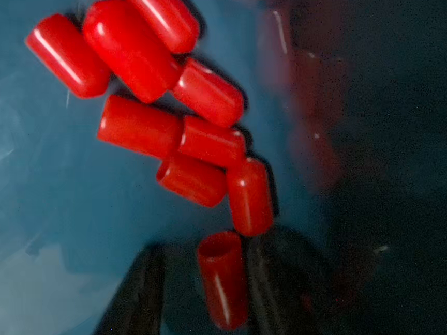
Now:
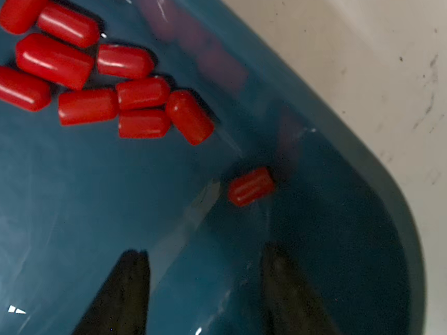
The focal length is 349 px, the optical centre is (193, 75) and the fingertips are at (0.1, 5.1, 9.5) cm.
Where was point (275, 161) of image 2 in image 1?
[324, 283]
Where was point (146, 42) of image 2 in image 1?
[244, 78]
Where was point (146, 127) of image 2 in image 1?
[194, 187]
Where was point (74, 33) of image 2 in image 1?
[168, 31]
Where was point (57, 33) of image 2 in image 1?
[149, 20]
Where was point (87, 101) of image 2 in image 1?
[142, 123]
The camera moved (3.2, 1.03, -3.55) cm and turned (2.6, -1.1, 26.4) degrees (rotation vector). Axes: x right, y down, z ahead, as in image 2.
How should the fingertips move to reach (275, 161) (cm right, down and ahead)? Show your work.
Match in image 1: (324, 283)
Lens distortion: small
Corrected for the turn = (324, 283) rotated by (-2.6, 1.1, -26.4) degrees = (420, 221)
Parallax in x = 420 - 275 = 145 px
Pixels from centre = 420 - 193 = 227 px
Depth = (focal length * move right - pixels from centre * move ahead) / parallax = (349 * 3.2 - 227 * (-3.55)) / 145 = (1116.8 - (-805.85)) / 145 = 1922.65 / 145 = 13.3 cm
Right of the camera: about 3.1 cm
Down from the camera: about 3.1 cm
From the fingertips = (right, down, depth) - fingertips = (3.1, 3.1, 13.3) - (0.1, 5.1, 9.5) = (3.0, -2.0, 3.8) cm
Between the fingers? no
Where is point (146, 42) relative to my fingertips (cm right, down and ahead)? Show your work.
Match in image 1: (244, 78)
Lens distortion: small
Corrected for the turn = (244, 78) rotated by (-2.6, 1.1, -26.4) degrees = (250, 69)
Parallax in x = 250 - 146 = 104 px
Pixels from centre = 250 - 193 = 57 px
Depth = (focal length * move right - pixels from centre * move ahead) / parallax = (349 * 3.2 - 57 * (-3.55)) / 104 = (1116.8 - (-202.35)) / 104 = 1319.15 / 104 = 12.7 cm
Right of the camera = (x - centre x) * depth / focal length = (146 - 193) * 12.7 / 349 = -1.7 cm
Down from the camera = (y - centre y) * depth / focal length = (42 - 75) * 12.7 / 349 = -1.2 cm
From the fingertips = (right, down, depth) - fingertips = (-1.7, -1.2, 12.7) - (0.1, 5.1, 9.5) = (-1.8, -6.3, 3.2) cm
Between the fingers? no
